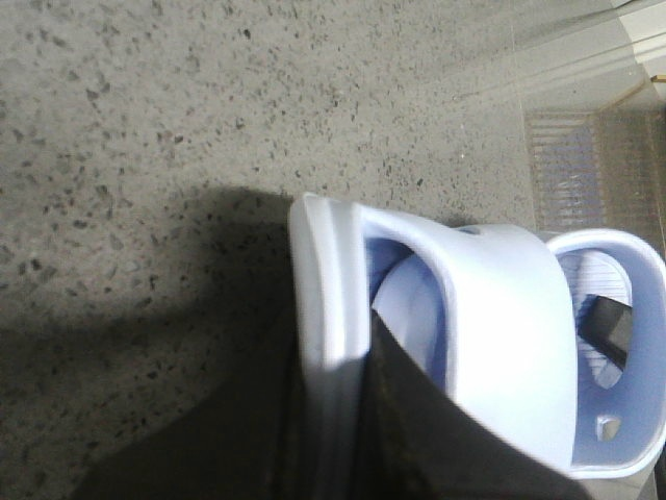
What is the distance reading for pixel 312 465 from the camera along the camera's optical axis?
100 millimetres

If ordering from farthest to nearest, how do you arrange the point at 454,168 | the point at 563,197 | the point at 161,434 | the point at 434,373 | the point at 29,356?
the point at 563,197
the point at 454,168
the point at 434,373
the point at 29,356
the point at 161,434

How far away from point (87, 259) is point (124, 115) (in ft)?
0.118

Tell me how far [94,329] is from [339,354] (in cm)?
5.4

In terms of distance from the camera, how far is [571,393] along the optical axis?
0.181m

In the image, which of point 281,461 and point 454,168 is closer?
point 281,461

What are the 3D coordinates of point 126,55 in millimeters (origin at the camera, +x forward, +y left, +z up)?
(126, 51, 42)

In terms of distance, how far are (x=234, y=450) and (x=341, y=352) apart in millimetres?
41

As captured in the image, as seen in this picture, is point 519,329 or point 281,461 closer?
point 281,461

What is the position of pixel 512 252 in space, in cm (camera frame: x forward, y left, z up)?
(18.4, -6.4, -0.9)

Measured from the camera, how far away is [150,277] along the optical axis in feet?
0.402

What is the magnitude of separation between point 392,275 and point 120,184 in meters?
0.092

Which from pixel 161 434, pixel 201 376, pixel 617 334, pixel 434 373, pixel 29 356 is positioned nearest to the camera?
pixel 161 434

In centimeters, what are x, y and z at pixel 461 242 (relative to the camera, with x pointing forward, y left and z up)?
(16.2, -4.0, -0.5)

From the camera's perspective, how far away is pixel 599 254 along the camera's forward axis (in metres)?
0.283

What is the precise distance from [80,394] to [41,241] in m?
0.033

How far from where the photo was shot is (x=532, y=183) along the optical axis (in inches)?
14.49

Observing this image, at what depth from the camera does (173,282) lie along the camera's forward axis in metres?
0.127

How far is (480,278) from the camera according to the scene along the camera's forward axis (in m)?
0.156

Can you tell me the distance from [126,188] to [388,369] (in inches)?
2.93

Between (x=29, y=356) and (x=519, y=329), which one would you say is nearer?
(x=29, y=356)

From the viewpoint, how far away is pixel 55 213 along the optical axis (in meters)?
0.108

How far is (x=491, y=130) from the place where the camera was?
12.55 inches
